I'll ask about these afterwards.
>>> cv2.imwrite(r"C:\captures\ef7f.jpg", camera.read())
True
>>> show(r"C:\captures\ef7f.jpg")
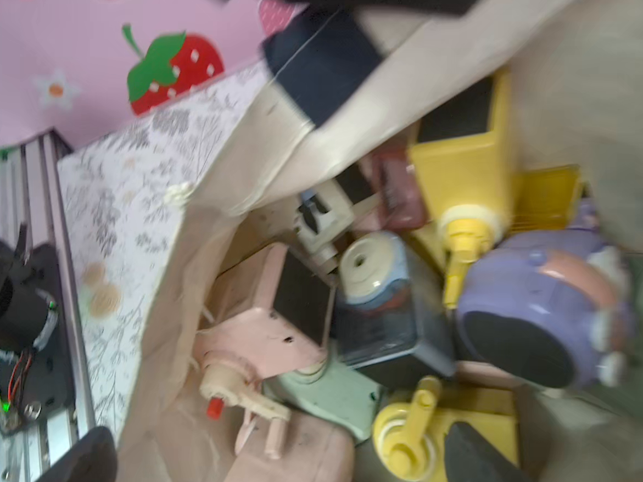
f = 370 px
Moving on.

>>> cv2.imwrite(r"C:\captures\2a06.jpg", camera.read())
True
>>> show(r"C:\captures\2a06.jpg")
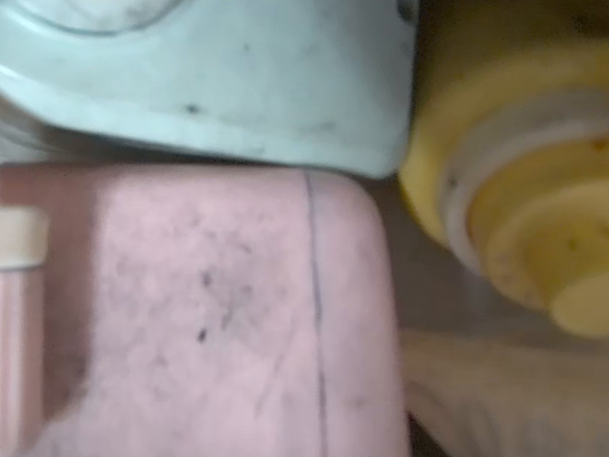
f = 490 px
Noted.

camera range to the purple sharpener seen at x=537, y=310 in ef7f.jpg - 193 mm
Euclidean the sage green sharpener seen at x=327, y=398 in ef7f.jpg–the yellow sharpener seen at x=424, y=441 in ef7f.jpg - 64 mm
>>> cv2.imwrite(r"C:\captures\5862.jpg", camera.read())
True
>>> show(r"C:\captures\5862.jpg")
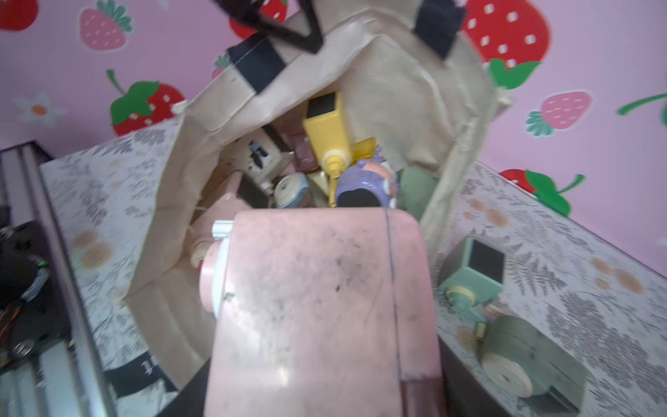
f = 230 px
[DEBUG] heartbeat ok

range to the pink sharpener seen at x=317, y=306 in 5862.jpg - 66 mm
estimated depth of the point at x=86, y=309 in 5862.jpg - 303 mm
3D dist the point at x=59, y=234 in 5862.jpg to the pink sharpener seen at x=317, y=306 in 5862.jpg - 504 mm
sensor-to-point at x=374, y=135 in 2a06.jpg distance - 81 mm
